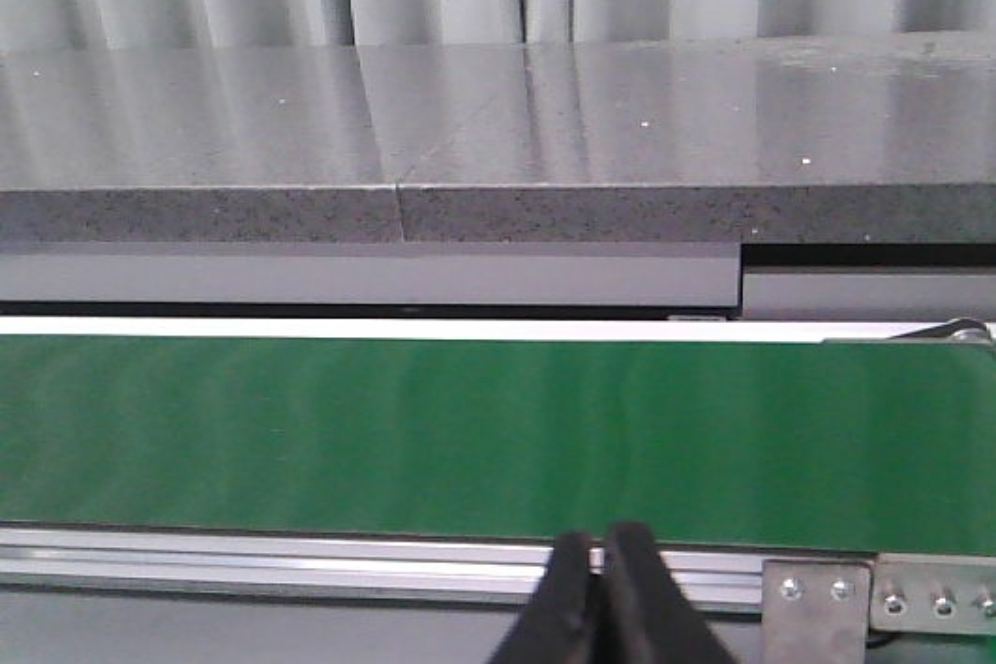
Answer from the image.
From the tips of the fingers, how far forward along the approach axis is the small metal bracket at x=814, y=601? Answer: 147mm or so.
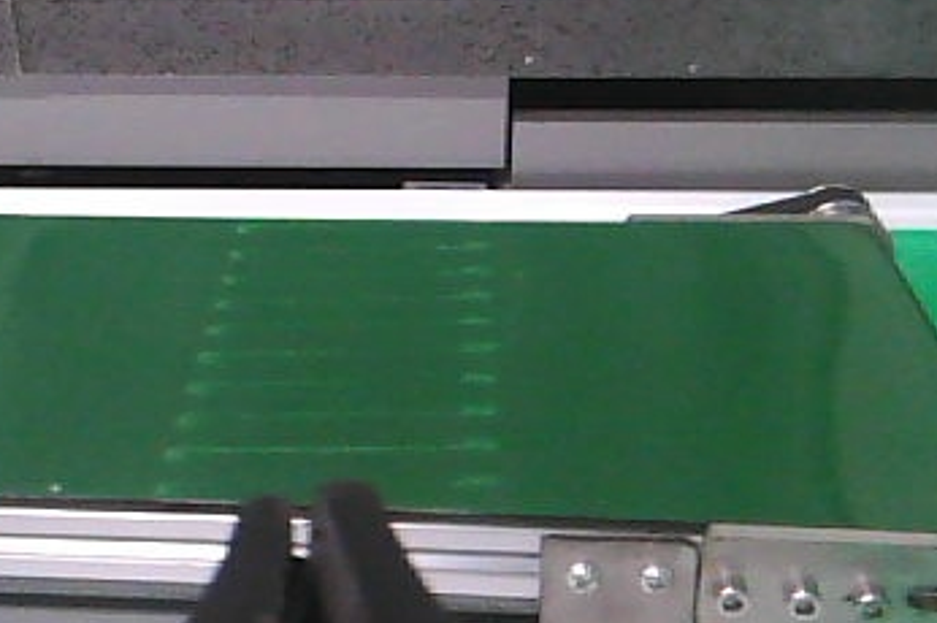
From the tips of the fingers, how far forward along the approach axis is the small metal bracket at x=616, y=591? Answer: 147mm or so.
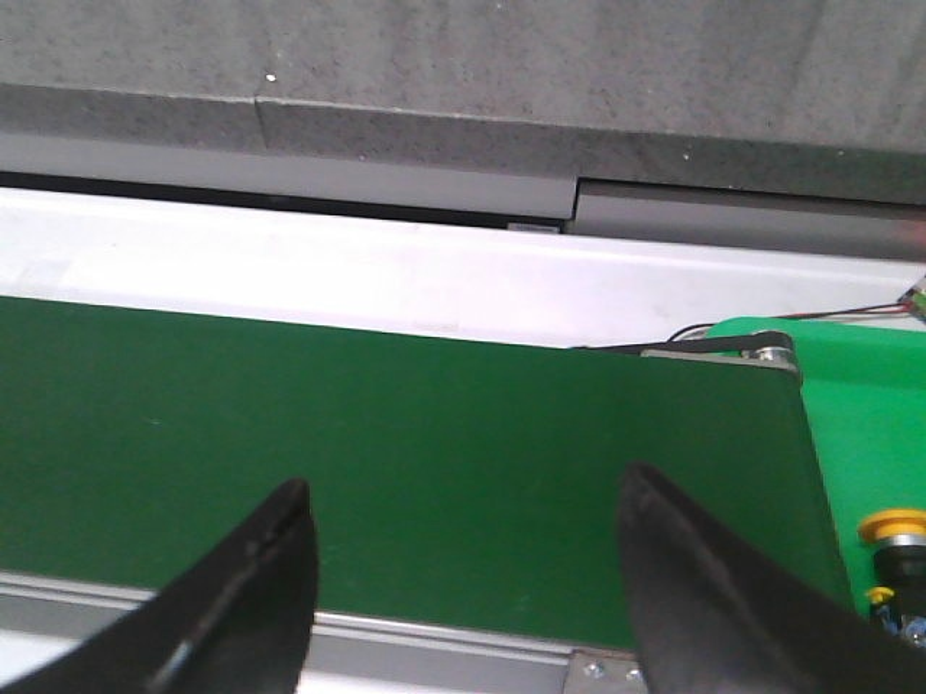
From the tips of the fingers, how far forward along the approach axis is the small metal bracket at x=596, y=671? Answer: 107mm or so.
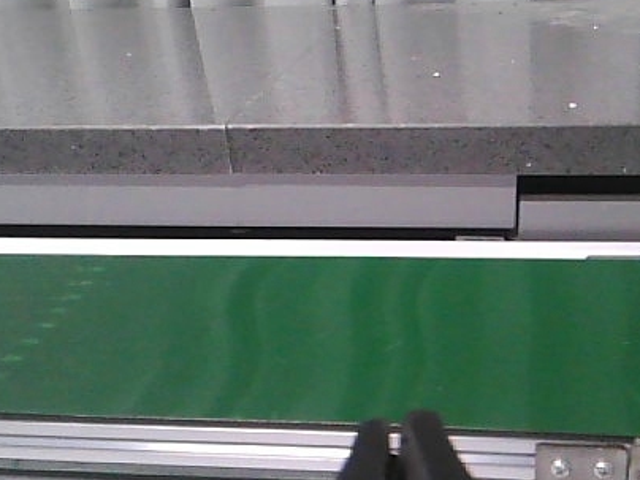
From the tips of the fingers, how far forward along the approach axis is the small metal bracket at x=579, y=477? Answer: 146mm or so.
